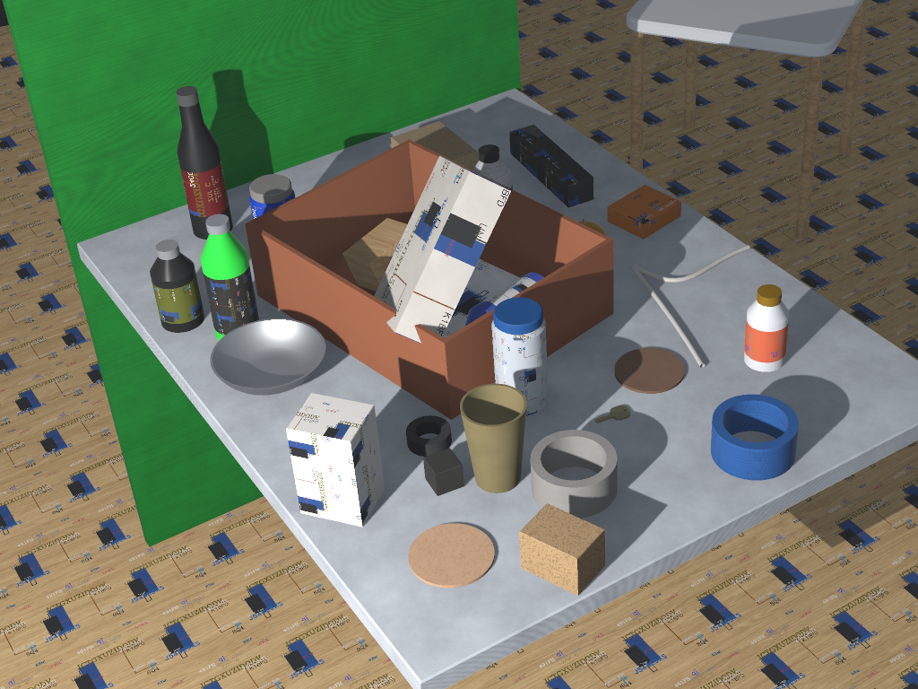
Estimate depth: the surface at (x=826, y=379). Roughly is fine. Roughly 190 cm.
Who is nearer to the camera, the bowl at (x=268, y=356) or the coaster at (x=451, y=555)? The coaster.
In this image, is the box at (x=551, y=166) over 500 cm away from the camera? No.
